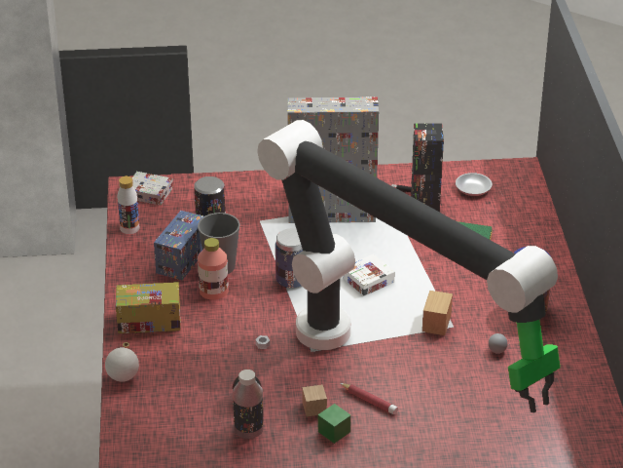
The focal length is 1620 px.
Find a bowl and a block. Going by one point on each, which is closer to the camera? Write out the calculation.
Bowl: at (473, 183), depth ≈ 374.4 cm
Block: at (334, 423), depth ≈ 305.0 cm
Compare the depths: 305.0 < 374.4
Closer to the camera: block
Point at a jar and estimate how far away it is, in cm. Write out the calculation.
Pixel: (284, 256)
Opposite edges: (289, 228), (289, 287)
Apparent size = 287 − 228 = 59 px
Physical size ≈ 12.5 cm
Depth = focal length × physical size ÷ apparent size = 1620 × 12.5 ÷ 59 = 343.2 cm
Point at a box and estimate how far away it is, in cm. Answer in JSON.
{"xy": [370, 275], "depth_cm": 342.9}
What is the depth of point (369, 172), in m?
3.548
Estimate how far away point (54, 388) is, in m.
4.476
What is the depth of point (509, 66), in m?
5.841
